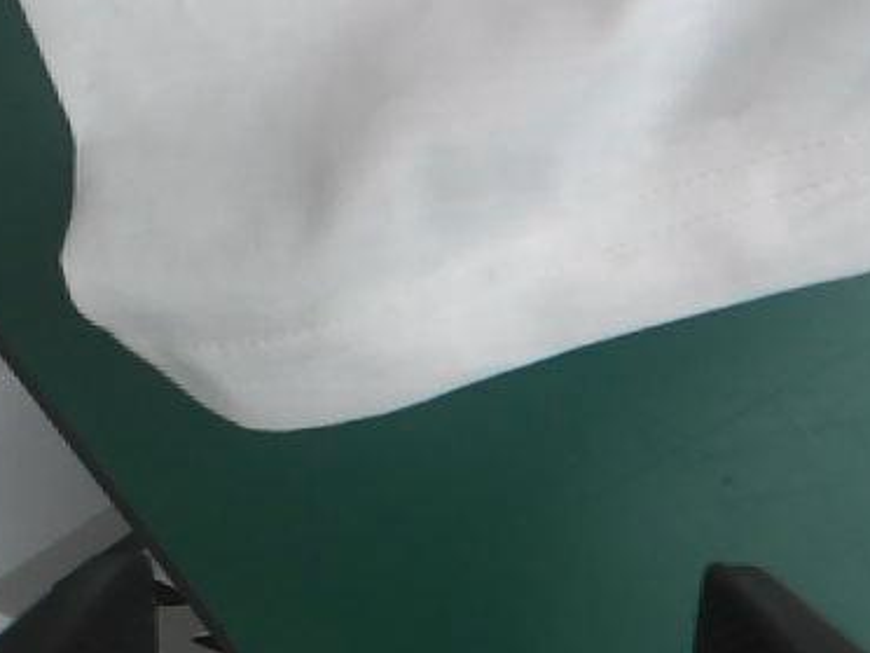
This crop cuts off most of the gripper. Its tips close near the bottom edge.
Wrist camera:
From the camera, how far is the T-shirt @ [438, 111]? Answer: ~0.172 m
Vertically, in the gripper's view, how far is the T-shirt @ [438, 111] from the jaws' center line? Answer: Up 0.044 m
